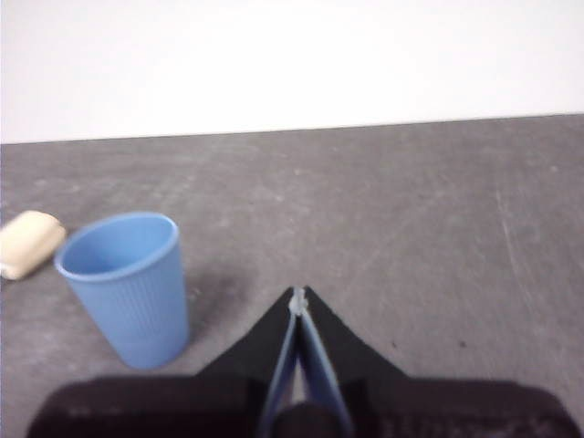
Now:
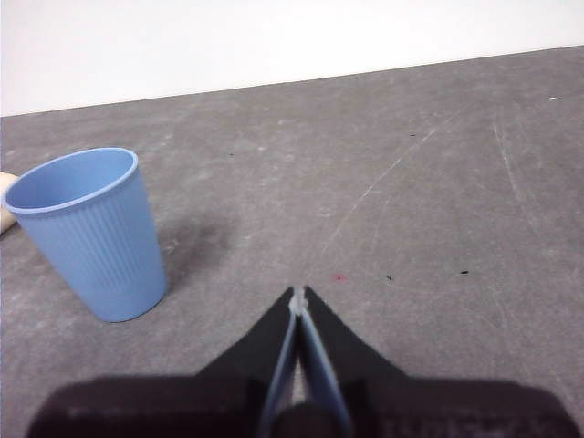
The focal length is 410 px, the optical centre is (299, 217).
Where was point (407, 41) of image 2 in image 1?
[419, 99]
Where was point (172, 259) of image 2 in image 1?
[195, 309]
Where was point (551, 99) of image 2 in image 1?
[552, 169]
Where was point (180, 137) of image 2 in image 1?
[202, 180]
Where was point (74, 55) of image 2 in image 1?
[107, 92]
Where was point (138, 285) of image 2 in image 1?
[166, 338]
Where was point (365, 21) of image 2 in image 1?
[381, 79]
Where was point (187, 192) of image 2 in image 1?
[209, 239]
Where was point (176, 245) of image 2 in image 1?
[198, 294]
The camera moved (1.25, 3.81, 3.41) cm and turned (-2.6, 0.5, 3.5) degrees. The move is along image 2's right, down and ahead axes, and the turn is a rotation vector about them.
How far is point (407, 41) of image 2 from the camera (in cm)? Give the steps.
Same point in image 1: (419, 99)
Lens distortion: small
Without the rotation = (419, 99) rotated by (2.6, -0.5, -3.5) degrees = (409, 72)
Disparity in y = 72 − 41 = 31 px
Pixels from centre = 72 − 217 = -145 px
Depth = (focal length × move down − pixels from centre × move ahead) / disparity = (410 × 3.81 − (-145) × 3.41) / 31 = (1562.1 − (-494.45)) / 31 = 2056.55 / 31 = 66.3 cm
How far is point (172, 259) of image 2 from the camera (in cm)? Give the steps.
Same point in image 1: (195, 309)
Lens distortion: small
Without the rotation = (195, 309) rotated by (2.6, -0.5, -3.5) degrees = (197, 296)
Disparity in y = 296 − 259 = 37 px
Pixels from centre = 296 − 217 = 79 px
Depth = (focal length × move down − pixels from centre × move ahead) / disparity = (410 × 3.81 − 79 × 3.41) / 37 = (1562.1 − 269.39) / 37 = 1292.71 / 37 = 34.9 cm
